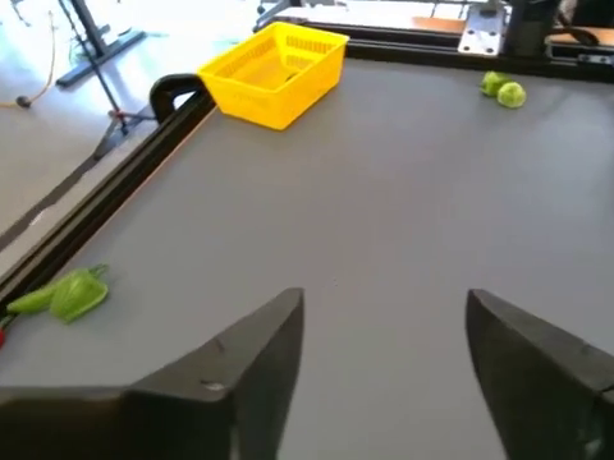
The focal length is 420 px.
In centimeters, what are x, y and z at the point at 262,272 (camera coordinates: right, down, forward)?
(-3.4, 3.4, 33.4)

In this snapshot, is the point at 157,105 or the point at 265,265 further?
the point at 157,105

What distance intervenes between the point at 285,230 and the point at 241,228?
0.040 m

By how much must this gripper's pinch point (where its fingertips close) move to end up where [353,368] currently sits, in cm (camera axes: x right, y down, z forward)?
(0.9, 7.1, 16.2)

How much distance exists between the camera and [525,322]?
77mm

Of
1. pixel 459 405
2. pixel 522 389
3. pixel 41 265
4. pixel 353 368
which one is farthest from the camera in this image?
pixel 41 265

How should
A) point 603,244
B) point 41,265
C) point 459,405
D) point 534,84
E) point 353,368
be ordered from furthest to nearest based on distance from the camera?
point 534,84, point 41,265, point 603,244, point 353,368, point 459,405

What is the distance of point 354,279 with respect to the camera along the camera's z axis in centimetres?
31.9

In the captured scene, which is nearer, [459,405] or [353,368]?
[459,405]

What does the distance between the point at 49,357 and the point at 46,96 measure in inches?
100.94

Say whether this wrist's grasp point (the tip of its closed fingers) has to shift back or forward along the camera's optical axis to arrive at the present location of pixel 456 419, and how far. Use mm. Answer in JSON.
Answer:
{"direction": "forward", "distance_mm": 131}

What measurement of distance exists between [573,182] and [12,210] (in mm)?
1997

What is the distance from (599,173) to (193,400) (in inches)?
17.28

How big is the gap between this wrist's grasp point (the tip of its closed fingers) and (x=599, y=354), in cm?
5.1

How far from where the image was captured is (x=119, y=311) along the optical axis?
32.5 cm

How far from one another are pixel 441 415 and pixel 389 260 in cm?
12.4

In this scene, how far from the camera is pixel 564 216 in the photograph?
0.335 m

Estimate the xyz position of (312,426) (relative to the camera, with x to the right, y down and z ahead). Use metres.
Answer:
(0.004, 0.118, 0.249)

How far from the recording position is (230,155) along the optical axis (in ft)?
1.467

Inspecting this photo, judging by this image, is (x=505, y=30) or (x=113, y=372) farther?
(x=505, y=30)

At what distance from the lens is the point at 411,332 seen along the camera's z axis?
282 millimetres

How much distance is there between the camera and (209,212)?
0.389 m

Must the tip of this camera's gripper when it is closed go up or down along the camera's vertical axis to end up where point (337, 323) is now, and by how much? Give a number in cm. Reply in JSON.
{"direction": "down", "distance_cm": 4.7}

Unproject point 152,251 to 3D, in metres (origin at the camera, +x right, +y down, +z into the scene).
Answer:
(-0.129, 0.018, 0.364)

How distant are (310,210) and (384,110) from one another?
17.9cm

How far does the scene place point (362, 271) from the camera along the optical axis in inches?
12.69

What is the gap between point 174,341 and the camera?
0.990 feet
